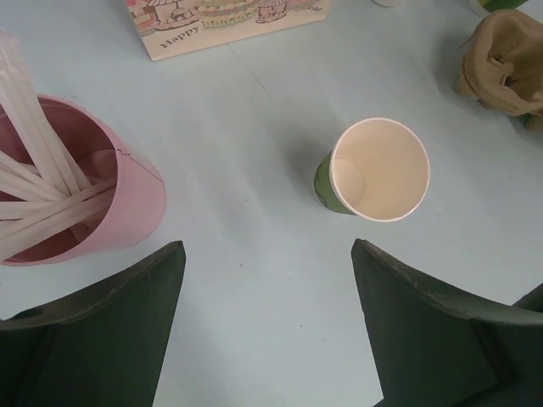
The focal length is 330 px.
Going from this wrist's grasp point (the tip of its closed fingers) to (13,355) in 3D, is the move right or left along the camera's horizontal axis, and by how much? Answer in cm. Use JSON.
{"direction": "left", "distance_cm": 3.9}

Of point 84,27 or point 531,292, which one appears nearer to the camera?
point 84,27

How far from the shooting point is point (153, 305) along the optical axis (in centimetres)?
10.8

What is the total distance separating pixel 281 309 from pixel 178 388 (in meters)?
0.14

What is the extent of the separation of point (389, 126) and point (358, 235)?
0.14m

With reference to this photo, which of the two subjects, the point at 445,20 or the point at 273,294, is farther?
the point at 445,20

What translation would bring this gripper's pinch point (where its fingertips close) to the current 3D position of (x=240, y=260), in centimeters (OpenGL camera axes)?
(-3.5, -4.2, -21.2)

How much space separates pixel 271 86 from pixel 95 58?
192 mm

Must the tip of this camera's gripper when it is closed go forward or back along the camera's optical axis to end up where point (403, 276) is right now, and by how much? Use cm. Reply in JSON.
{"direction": "back", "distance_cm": 5.0}

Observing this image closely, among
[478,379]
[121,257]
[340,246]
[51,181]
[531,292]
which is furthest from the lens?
[531,292]

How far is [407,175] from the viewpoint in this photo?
0.30m

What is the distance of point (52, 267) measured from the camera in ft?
1.10

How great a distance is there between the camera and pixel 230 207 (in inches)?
14.30

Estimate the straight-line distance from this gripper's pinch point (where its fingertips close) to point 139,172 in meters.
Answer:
0.15

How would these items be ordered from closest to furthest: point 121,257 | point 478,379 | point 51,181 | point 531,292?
point 478,379, point 51,181, point 121,257, point 531,292

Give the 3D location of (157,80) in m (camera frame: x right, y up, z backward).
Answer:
(-0.128, 0.138, -0.360)

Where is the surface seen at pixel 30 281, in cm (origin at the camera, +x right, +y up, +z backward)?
(-24.5, -7.6, -33.1)

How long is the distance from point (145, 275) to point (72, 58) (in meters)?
0.35

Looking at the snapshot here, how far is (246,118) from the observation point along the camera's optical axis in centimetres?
37.2

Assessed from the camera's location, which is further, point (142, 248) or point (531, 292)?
point (531, 292)

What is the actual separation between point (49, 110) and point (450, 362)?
254mm

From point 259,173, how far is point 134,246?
0.503 ft

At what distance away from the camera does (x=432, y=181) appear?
0.40m

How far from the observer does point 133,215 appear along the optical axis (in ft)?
0.82

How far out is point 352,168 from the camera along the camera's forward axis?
38.3 cm

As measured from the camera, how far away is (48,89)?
344 millimetres

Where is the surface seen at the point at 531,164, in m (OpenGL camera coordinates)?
(0.331, 0.053, -0.423)
